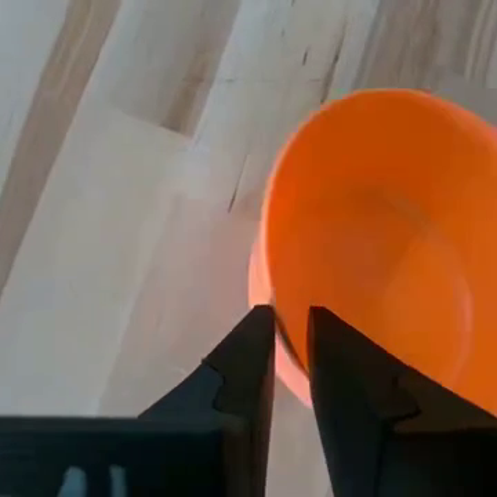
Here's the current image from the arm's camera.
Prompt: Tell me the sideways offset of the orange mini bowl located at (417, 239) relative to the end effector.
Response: I'd say 4.9 centimetres to the right.

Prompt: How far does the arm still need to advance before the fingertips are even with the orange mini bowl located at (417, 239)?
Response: Something like 6.0 centimetres.

